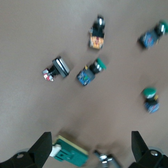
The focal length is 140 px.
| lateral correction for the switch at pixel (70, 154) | left |
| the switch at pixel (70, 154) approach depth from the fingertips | 21.9 centimetres |
